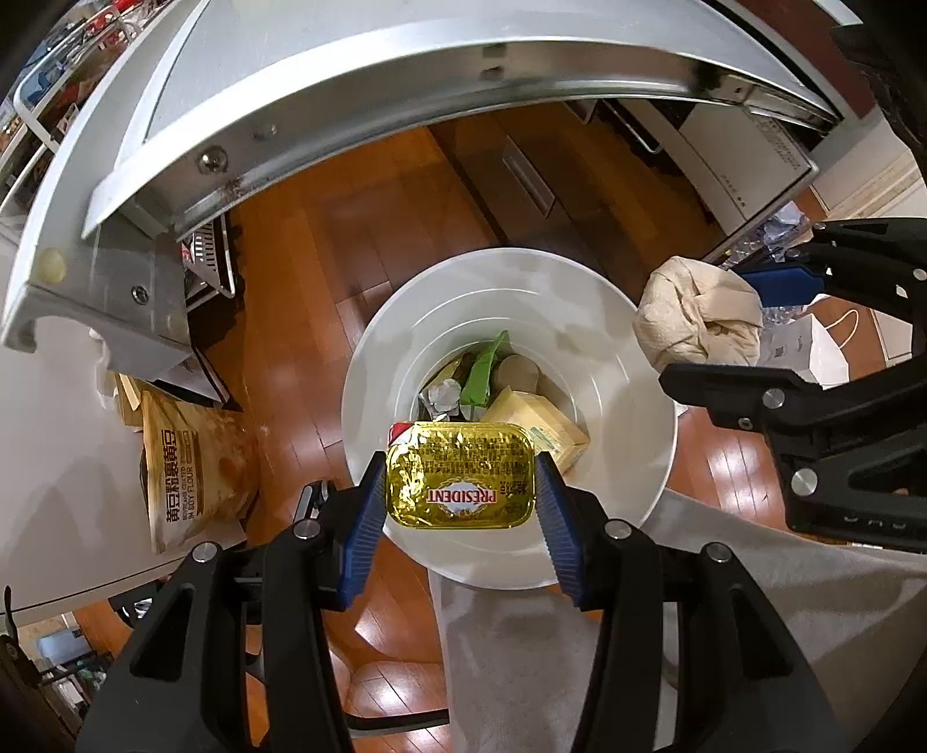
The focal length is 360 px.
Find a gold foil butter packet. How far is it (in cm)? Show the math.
Pixel: (459, 475)
Edge pixels: (460, 422), (460, 530)
Size in pixels = 530 - 422 = 108 px
Real size ~ 3.5 cm
Distance = focal length * real size / size in pixels = 360 * 3.5 / 108 = 11.7 cm
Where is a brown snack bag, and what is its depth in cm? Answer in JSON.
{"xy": [192, 470], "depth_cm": 48.1}
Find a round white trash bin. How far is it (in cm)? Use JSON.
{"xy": [626, 493], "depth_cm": 28.9}
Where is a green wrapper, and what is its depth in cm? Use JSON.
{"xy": [484, 371], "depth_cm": 41.1}
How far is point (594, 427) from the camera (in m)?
0.388
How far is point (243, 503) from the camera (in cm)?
65.1
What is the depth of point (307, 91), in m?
0.048
